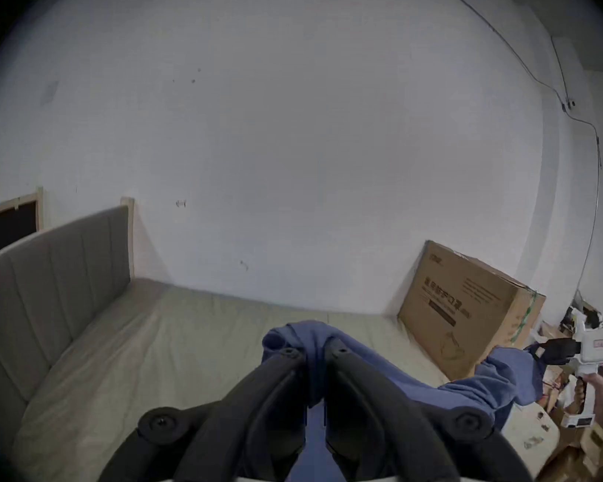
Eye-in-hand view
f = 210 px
In this image, the depth of the point at (279, 269) is roughly 96.6 cm.
From where the picture was taken, the point at (175, 175) is about 79.7 cm away.
By my estimate, the point at (193, 112) is 73.1 cm from the camera.
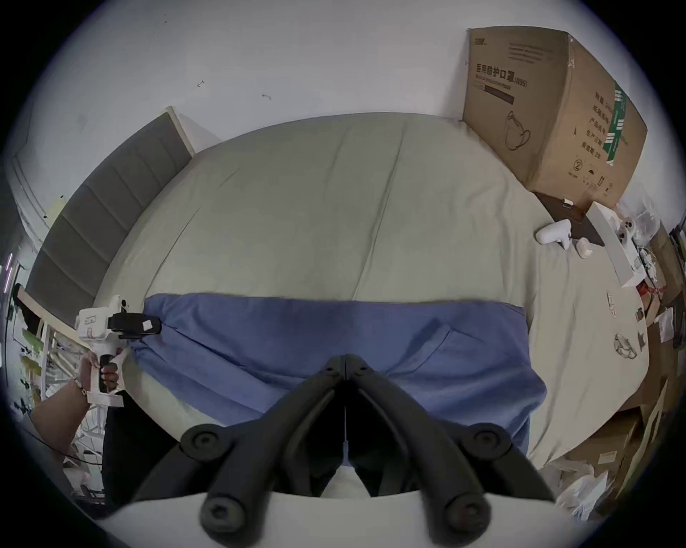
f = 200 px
In this image, the depth of the point at (274, 387) is roughly 20.5 cm.
From where the picture was taken, the point at (205, 274) is about 32.3 cm away.
By my estimate, the point at (362, 288) is 27.3 cm from the camera.
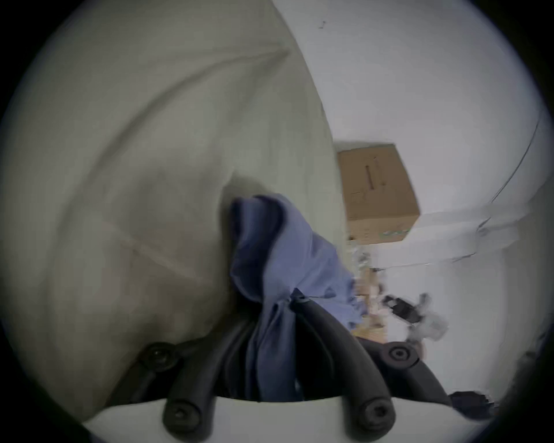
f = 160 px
In this image, the depth of the point at (173, 129) is roughly 6.4 cm.
From where the picture was taken, the point at (161, 200) is about 6.1 cm away.
By my estimate, the point at (222, 231) is 9.7 cm from the camera.
